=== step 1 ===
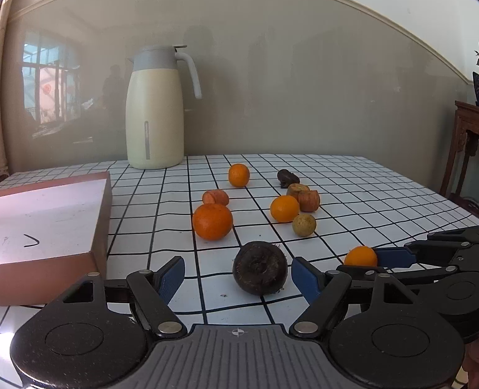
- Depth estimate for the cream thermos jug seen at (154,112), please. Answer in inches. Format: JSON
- {"estimate_in": 16.8}
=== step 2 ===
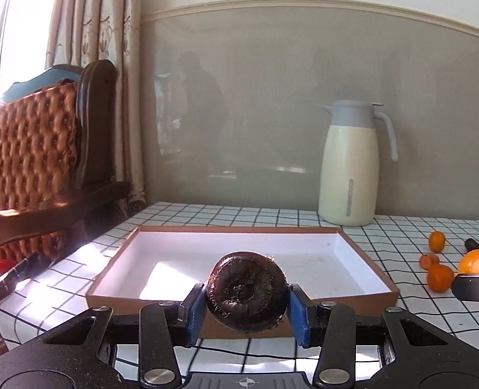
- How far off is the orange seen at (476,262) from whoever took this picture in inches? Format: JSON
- {"estimate_in": 6.1}
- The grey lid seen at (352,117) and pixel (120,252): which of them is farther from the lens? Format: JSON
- {"estimate": "grey lid seen at (352,117)"}
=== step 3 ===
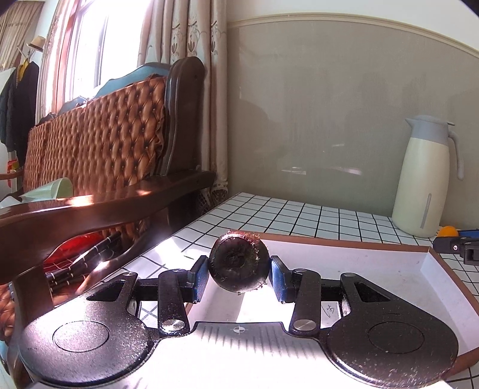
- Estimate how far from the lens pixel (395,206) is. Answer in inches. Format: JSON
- {"estimate_in": 17.8}
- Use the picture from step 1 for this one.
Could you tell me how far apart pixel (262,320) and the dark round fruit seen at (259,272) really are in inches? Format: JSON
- {"estimate_in": 1.5}
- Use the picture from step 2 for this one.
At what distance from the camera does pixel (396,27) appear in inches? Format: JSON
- {"estimate_in": 24.7}
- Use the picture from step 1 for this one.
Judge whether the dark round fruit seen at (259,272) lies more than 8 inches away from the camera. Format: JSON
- {"estimate": false}
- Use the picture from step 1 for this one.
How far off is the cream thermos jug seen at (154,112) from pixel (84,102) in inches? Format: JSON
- {"estimate_in": 10.6}
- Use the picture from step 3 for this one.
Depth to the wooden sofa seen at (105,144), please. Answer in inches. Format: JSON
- {"estimate_in": 23.7}
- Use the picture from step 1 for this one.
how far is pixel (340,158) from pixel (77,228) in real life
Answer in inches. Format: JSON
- {"estimate_in": 26.5}
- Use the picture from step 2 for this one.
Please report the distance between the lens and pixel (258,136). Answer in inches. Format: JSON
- {"estimate_in": 30.0}
